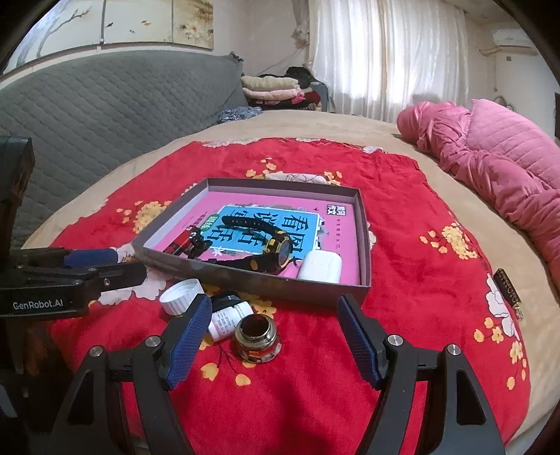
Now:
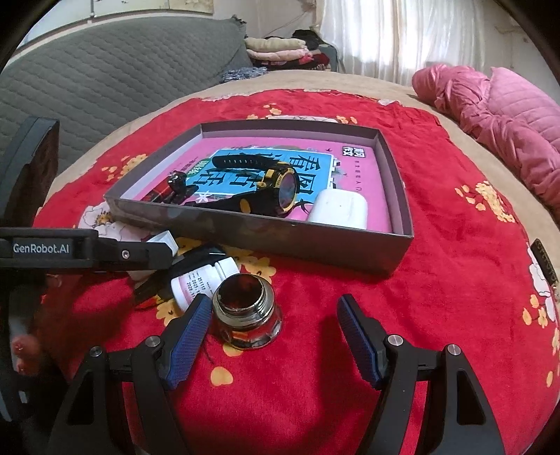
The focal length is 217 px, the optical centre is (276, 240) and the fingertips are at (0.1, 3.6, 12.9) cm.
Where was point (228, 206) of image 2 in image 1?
[241, 264]
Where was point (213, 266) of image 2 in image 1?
[233, 307]
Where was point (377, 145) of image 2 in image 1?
[356, 203]
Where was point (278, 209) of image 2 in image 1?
[278, 267]
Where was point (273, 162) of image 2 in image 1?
[273, 229]
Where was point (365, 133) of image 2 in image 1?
[346, 192]
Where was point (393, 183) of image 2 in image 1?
[364, 241]
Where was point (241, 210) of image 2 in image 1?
[251, 267]
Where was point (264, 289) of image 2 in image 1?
[270, 323]
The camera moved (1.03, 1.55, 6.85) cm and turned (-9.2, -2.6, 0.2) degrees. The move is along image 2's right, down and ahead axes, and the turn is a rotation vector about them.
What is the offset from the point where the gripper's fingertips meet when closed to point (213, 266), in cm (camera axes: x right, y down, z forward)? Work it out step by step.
Same point in image 1: (233, 307)
Lens distortion: small
Without the rotation = (233, 307) rotated by (9.2, 2.6, -0.2) degrees = (245, 270)
Parallax in x = 245 - 213 = 32 px
Pixels from centre = 245 - 276 = -31 px
Depth = (focal length * move right - pixels from centre * move ahead) / parallax = (217 * 1.03 - (-31) * 6.85) / 32 = (223.51 - (-212.35)) / 32 = 435.86 / 32 = 13.6 cm
Right of the camera ~ -4.1 cm
Down from the camera ~ 1.7 cm
From the fingertips = (right, down, depth) - fingertips = (-4.1, 1.7, 13.6) - (0.1, 3.6, 12.9) = (-4.2, -1.9, 0.7) cm
Is that point where the fingertips would close? maybe
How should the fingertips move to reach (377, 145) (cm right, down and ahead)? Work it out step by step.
Same point in image 1: (356, 203)
Lens distortion: too large to triangulate
Depth ~ 25.9 cm
Right of the camera ~ 14.2 cm
Down from the camera ~ -13.2 cm
From the fingertips = (right, down, depth) - fingertips = (14.2, -13.2, 25.9) - (0.1, 3.6, 12.9) = (14.1, -16.8, 13.0) cm
Is that point where the fingertips would close? no
